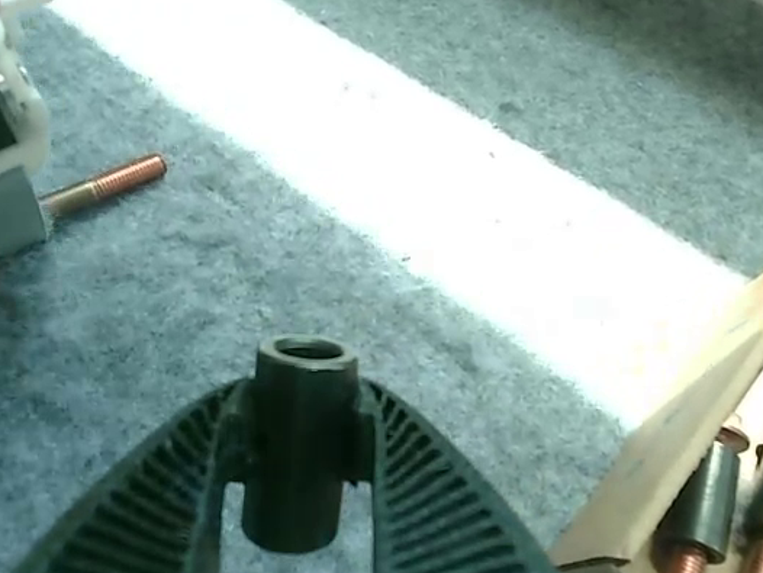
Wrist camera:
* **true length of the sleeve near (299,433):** 4.3 centimeters
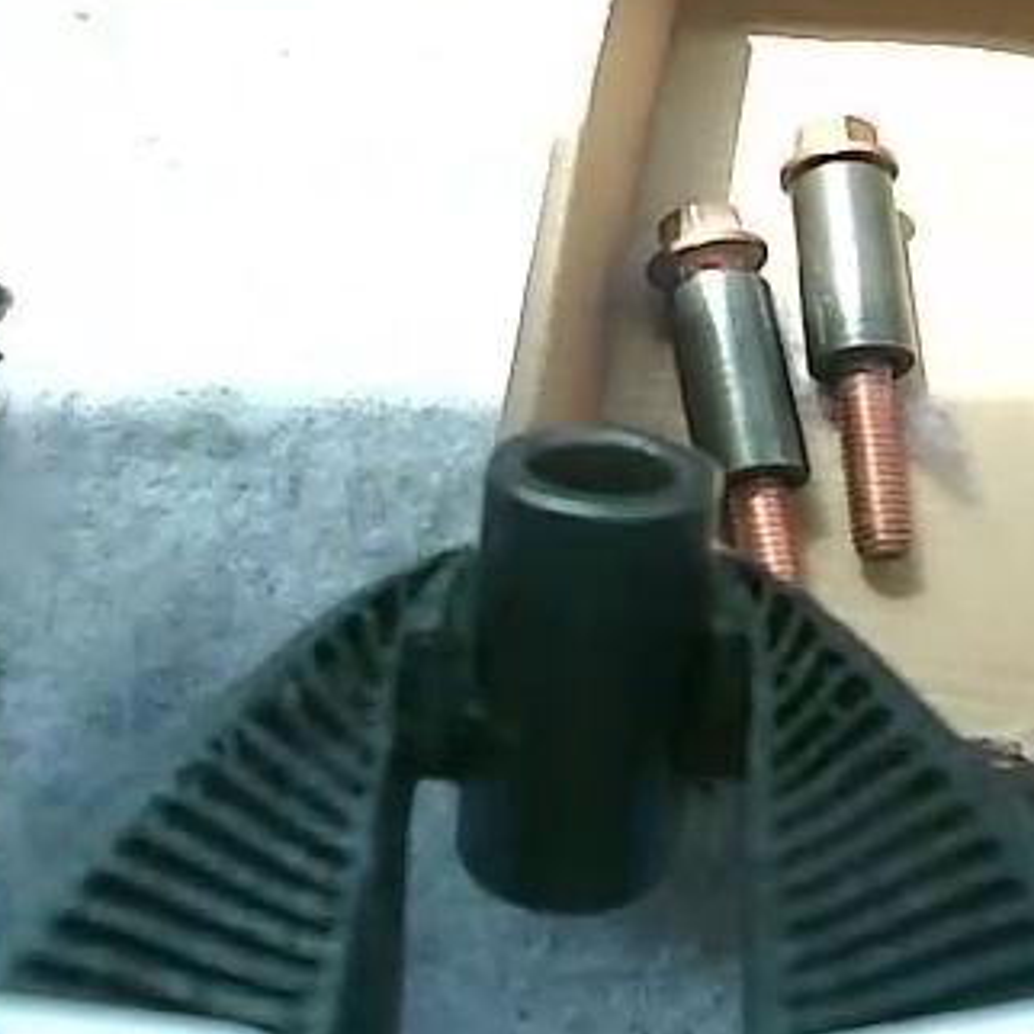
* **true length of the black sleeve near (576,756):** 3.9 centimeters
